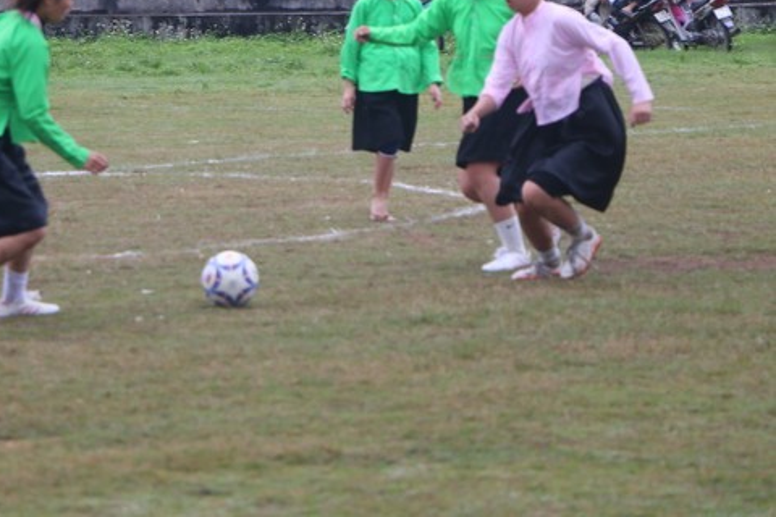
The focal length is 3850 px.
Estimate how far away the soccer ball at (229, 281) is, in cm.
1544.5
